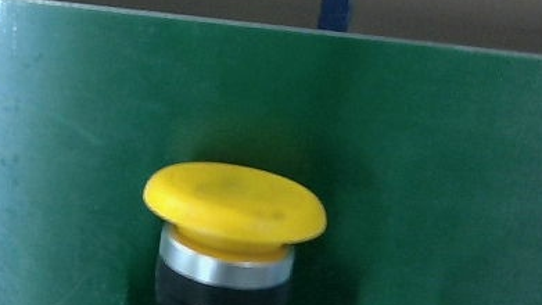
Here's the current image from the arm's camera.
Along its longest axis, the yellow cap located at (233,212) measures 42 millimetres.
